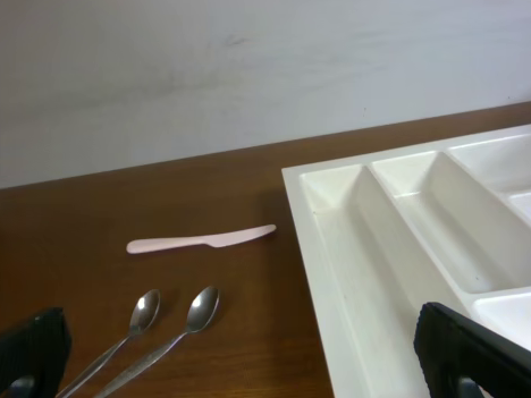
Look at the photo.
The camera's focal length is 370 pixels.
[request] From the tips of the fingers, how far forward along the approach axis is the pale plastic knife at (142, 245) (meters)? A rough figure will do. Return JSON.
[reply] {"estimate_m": 0.29}
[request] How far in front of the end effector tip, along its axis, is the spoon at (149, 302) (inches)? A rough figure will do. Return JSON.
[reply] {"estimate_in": 7}
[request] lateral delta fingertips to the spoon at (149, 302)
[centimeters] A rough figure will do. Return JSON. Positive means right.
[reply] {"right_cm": -9}
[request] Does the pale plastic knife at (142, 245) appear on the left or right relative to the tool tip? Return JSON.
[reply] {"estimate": "left"}
